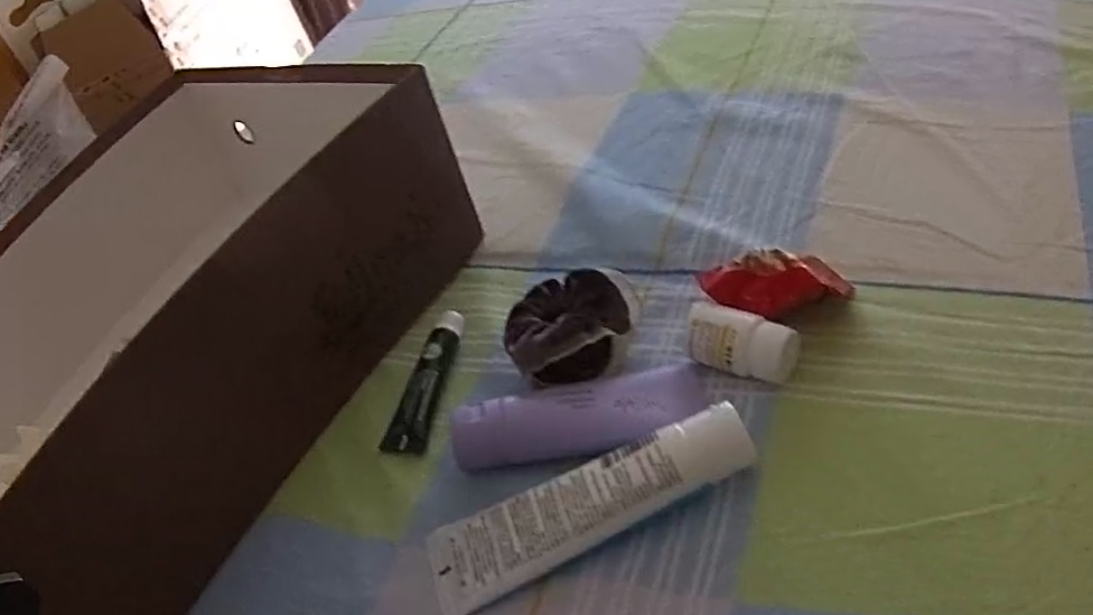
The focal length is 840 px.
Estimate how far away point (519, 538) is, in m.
0.336
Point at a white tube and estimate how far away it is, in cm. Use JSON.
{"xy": [591, 512], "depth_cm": 32.8}
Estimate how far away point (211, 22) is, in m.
1.175
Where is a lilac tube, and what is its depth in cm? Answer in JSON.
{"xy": [577, 418], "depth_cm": 35.9}
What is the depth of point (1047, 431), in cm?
32.7
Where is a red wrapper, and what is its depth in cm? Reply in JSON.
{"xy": [771, 281], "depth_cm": 37.6}
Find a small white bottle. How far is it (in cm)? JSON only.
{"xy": [744, 342], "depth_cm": 36.2}
